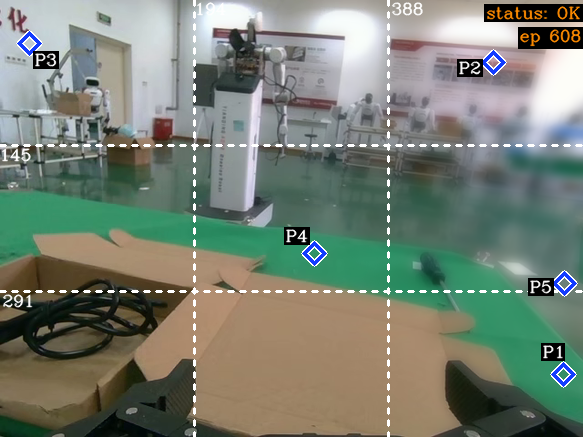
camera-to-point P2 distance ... 5.83 m
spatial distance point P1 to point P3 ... 6.10 m
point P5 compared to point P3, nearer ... point P5
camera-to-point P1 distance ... 0.44 m
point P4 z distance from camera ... 0.73 m
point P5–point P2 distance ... 4.60 m
